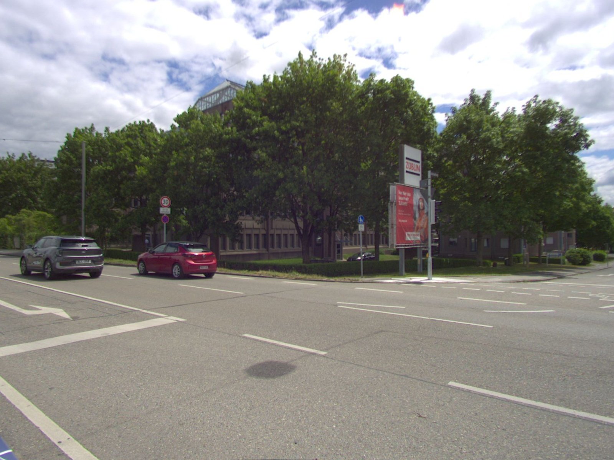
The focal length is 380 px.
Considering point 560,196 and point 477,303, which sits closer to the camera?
point 477,303

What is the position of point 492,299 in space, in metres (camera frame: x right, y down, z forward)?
(4.71, 1.72, 10.21)

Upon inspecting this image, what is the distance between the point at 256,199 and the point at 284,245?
2164 cm

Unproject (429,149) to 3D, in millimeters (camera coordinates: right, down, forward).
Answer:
(8589, -5531, 27761)

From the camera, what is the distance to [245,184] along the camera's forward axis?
85.5 feet

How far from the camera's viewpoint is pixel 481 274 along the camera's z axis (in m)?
20.2

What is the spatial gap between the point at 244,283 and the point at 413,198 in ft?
38.3

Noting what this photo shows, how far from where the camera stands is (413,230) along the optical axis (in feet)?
69.4

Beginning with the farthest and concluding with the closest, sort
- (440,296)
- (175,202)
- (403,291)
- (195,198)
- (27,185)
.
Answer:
(27,185)
(195,198)
(175,202)
(403,291)
(440,296)

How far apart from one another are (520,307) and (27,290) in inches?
504

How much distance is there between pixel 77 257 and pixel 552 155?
2501 centimetres

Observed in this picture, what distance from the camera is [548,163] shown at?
22.7m

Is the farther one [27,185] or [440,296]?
[27,185]

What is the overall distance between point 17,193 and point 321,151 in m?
52.4

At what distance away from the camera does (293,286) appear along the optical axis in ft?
41.7

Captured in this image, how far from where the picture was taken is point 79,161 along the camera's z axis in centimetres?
3559

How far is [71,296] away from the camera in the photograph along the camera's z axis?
922 centimetres

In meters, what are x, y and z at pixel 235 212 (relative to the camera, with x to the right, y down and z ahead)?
(-4.85, -1.13, 25.51)

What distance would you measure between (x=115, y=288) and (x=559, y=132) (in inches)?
958

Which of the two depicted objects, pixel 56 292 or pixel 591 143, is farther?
pixel 591 143

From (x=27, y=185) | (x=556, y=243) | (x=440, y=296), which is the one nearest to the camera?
(x=440, y=296)

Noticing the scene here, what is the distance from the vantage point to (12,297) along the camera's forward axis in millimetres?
9035

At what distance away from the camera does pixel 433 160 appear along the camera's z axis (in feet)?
83.7
